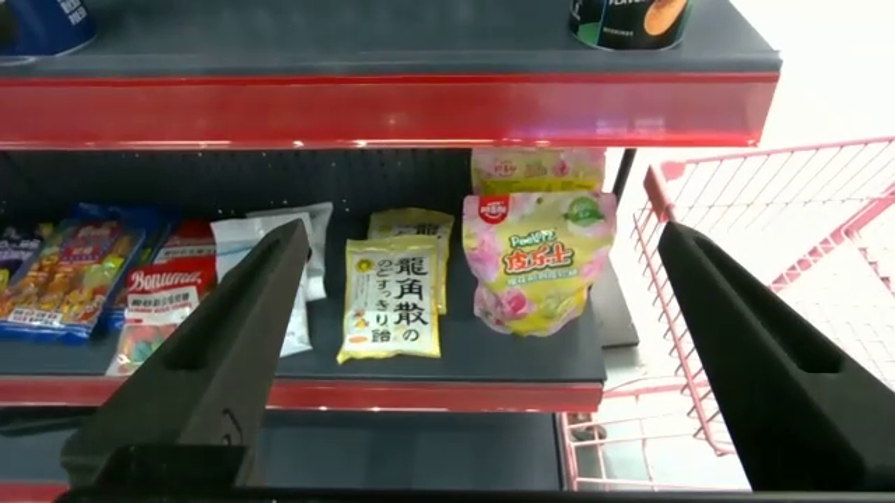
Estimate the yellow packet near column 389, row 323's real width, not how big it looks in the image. Approximately 121mm
